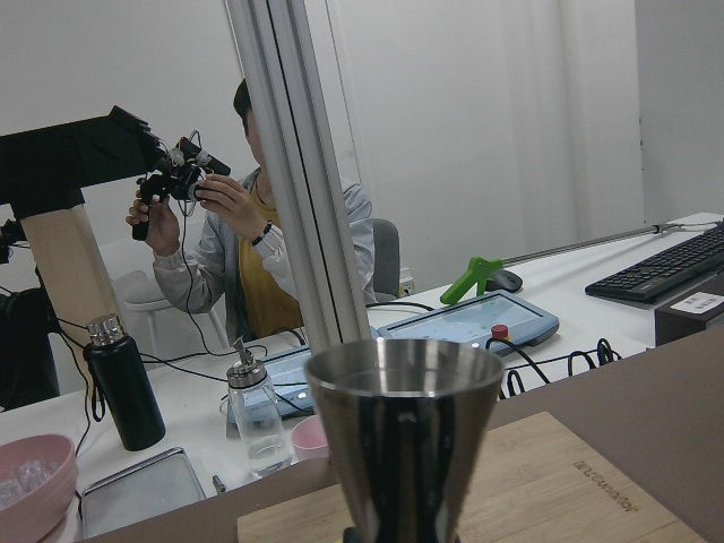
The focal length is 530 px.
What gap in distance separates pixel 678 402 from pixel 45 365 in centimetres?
146.9

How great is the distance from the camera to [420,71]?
2.482m

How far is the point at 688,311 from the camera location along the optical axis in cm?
81.3

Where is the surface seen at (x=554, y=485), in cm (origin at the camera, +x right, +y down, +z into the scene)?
(16.4, 18.1, 45.0)

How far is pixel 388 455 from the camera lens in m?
0.106

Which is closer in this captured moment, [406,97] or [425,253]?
[406,97]

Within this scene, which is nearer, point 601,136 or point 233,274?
point 233,274

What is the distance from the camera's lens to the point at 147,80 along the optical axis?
2170 mm

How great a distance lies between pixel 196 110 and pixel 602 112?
1708 mm

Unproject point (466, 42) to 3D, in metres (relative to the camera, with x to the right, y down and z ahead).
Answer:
(0.495, -1.107, 2.507)

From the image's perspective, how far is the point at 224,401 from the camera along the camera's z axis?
0.984 metres

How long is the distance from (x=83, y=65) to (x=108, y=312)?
1492 mm

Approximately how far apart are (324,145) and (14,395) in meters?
1.304

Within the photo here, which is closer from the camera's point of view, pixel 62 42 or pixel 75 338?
pixel 75 338

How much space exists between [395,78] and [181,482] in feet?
7.077

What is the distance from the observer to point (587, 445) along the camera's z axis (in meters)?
0.491

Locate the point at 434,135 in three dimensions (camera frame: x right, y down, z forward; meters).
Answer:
(0.354, -0.682, 2.575)

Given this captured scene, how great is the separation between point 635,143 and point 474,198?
816 mm

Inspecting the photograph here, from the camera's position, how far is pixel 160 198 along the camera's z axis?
3.505 ft

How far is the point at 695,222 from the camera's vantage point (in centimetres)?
143.0

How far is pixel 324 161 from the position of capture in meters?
0.478

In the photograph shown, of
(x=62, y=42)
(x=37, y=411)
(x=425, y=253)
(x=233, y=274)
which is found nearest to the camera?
(x=37, y=411)

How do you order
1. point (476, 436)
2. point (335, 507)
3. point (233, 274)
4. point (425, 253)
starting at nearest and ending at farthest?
point (476, 436)
point (335, 507)
point (233, 274)
point (425, 253)
